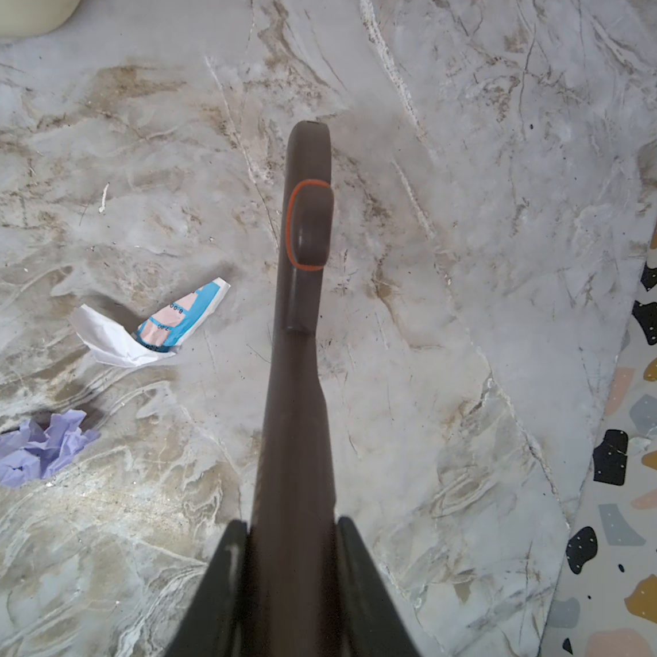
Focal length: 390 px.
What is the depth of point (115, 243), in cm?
26.2
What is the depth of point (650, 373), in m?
0.424
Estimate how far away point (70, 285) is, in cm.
25.6
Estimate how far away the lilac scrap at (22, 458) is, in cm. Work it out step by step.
Physical size ≈ 3.3 cm
Edge pixels: (10, 432), (33, 480)
Size in pixels = √((33 - 10)² + (480 - 432)²) = 53 px
Depth = focal length · physical size / size in pixels = 390 · 3.3 / 53 = 24.3 cm
